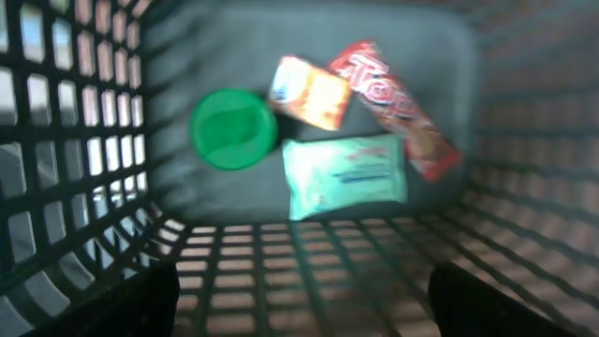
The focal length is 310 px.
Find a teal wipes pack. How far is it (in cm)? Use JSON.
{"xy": [343, 175], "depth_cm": 31.6}
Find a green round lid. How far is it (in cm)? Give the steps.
Pixel: (231, 128)
Opposite edges: (190, 129), (277, 129)
Size in pixels = 277 - 190 = 87 px
Real size ~ 6.7 cm
Distance from the camera = focal length * real size / size in pixels = 310 * 6.7 / 87 = 23.9 cm
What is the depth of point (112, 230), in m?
0.23
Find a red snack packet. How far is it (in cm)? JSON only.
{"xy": [398, 108], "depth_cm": 32.4}
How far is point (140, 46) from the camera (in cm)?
28.1
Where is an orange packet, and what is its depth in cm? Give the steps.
Pixel: (311, 91)
Opposite edges: (273, 78), (346, 107)
Size in pixels = sqrt((346 - 273)**2 + (107 - 78)**2) = 79 px
Real size ~ 7.8 cm
Distance from the camera = focal length * real size / size in pixels = 310 * 7.8 / 79 = 30.6 cm
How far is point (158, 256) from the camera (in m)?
0.25
